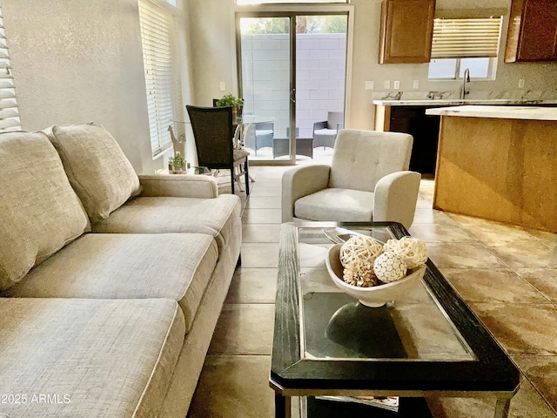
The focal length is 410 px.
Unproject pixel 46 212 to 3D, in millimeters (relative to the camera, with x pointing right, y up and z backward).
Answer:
(-857, -11, -1522)

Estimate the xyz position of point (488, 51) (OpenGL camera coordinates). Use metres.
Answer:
(2.82, 2.11, -5.52)

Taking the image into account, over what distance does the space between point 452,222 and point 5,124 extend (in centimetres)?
323

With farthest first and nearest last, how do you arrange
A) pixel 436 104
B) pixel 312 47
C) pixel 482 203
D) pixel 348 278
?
1. pixel 312 47
2. pixel 436 104
3. pixel 482 203
4. pixel 348 278

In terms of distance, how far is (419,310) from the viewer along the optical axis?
52.4 inches

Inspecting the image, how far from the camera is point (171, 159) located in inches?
148

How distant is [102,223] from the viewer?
2018 millimetres

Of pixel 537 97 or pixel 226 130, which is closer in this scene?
pixel 226 130

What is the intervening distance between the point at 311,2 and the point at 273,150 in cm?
208

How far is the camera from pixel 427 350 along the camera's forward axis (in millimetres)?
1104

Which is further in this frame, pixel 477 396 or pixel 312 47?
pixel 312 47

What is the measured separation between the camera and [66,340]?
3.39 feet

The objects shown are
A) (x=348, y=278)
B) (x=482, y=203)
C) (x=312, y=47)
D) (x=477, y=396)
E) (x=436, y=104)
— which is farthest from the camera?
(x=312, y=47)

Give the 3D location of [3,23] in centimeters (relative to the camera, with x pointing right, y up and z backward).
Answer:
(-122, 82, -183)

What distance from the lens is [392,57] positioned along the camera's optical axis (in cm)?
536

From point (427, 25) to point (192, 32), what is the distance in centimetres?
312

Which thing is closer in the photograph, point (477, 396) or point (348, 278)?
point (477, 396)

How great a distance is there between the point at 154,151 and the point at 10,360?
3548 mm

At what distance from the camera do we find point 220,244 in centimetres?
195

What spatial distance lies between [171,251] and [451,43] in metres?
5.26

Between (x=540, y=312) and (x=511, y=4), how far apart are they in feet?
15.8

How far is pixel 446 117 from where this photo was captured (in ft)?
12.0

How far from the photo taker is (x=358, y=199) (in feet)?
8.86
